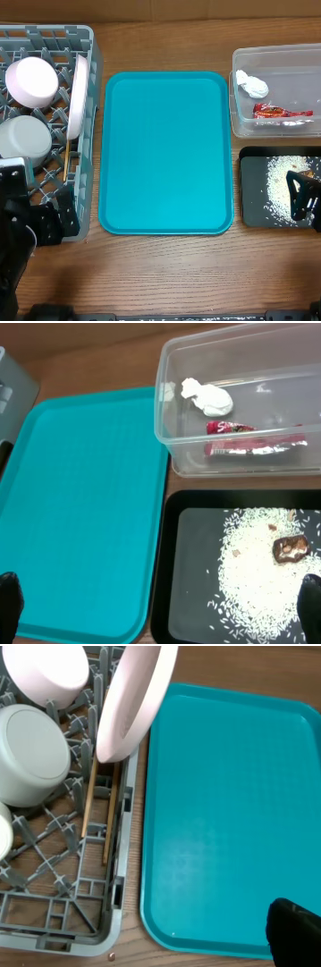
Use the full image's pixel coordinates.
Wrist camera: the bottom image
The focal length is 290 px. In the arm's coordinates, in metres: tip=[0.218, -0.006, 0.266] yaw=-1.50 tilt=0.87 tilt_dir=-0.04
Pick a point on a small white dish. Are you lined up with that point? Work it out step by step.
Small white dish: pixel (45, 669)
Where the gripper would land if lowered straight down: (100, 925)
Offset right in the picture ~ -0.084 m
Offset up in the picture ~ 0.289 m
Picture right, in the arm's axes = (cos(yaw), sin(yaw)) = (cos(-1.50), sin(-1.50)) = (0.071, -0.997)
Picture up, in the arm's axes = (-sin(yaw), cos(yaw)) = (0.997, 0.071)
Move = offset right * picture right + offset up * picture up = -0.084 * (0.071, -0.997) + 0.289 * (0.997, 0.071) = (0.282, 0.104) m
New position = tip + move = (0.218, -0.006) + (0.282, 0.104) = (0.500, 0.098) m
Length of the move = sqrt(0.282**2 + 0.104**2) = 0.301 m
Lined up (within 0.02 m)? 0.301 >= 0.02, so no
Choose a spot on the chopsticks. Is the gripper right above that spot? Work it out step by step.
Chopsticks: pixel (87, 811)
Where the gripper would land if lowered straight down: (100, 925)
Offset right in the picture ~ -0.021 m
Offset up in the picture ~ 0.139 m
Picture right, in the arm's axes = (cos(yaw), sin(yaw)) = (cos(-1.50), sin(-1.50)) = (0.071, -0.997)
Picture up, in the arm's axes = (-sin(yaw), cos(yaw)) = (0.997, 0.071)
Move = offset right * picture right + offset up * picture up = -0.021 * (0.071, -0.997) + 0.139 * (0.997, 0.071) = (0.137, 0.031) m
New position = tip + move = (0.218, -0.006) + (0.137, 0.031) = (0.355, 0.025) m
Length of the move = sqrt(0.137**2 + 0.031**2) = 0.140 m
Lined up (within 0.02 m)? 0.140 >= 0.02, so no
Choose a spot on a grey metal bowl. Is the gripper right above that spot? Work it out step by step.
Grey metal bowl: pixel (18, 753)
Where the gripper would land if lowered straight down: (100, 925)
Offset right in the picture ~ -0.092 m
Offset up in the picture ~ 0.157 m
Picture right, in the arm's axes = (cos(yaw), sin(yaw)) = (cos(-1.50), sin(-1.50)) = (0.071, -0.997)
Picture up, in the arm's axes = (-sin(yaw), cos(yaw)) = (0.997, 0.071)
Move = offset right * picture right + offset up * picture up = -0.092 * (0.071, -0.997) + 0.157 * (0.997, 0.071) = (0.150, 0.103) m
New position = tip + move = (0.218, -0.006) + (0.150, 0.103) = (0.368, 0.097) m
Length of the move = sqrt(0.150**2 + 0.103**2) = 0.182 m
Lined up (within 0.02 m)? 0.182 >= 0.02, so no
